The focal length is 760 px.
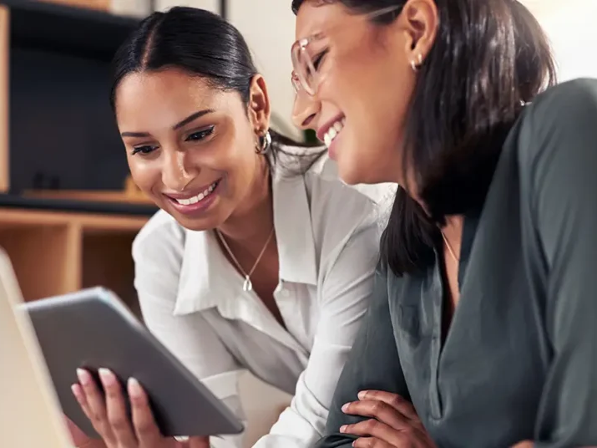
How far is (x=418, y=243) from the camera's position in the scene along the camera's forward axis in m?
0.94

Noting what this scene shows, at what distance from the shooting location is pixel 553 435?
68cm

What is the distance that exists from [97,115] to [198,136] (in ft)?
3.30

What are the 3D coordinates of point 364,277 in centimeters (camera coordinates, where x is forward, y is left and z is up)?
(111, -10, -8)

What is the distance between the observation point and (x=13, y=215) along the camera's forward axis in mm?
1548

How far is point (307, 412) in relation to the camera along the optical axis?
1077 millimetres

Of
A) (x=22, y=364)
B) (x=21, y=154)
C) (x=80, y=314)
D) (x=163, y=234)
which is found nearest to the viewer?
(x=22, y=364)

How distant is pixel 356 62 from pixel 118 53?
0.47m

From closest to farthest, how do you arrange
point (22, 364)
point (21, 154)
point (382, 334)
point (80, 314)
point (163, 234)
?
point (22, 364) < point (80, 314) < point (382, 334) < point (163, 234) < point (21, 154)

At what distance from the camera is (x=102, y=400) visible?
3.17 feet

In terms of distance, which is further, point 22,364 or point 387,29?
point 387,29

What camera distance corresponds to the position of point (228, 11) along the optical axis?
1.98 m

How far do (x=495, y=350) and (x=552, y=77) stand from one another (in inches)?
12.3

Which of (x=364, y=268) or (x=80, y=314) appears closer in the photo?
(x=80, y=314)

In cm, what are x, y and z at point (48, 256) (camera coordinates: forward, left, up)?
(167, 55, -7)

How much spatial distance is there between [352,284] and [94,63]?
1.22m

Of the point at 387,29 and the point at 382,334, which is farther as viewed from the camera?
the point at 382,334

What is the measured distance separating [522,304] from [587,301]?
4.2 inches

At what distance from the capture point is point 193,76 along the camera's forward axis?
3.53ft

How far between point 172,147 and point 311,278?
11.4 inches

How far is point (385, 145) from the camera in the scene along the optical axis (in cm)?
83

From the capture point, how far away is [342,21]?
843 mm

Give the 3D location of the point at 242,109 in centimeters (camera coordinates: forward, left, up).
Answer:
(114, 8, 17)
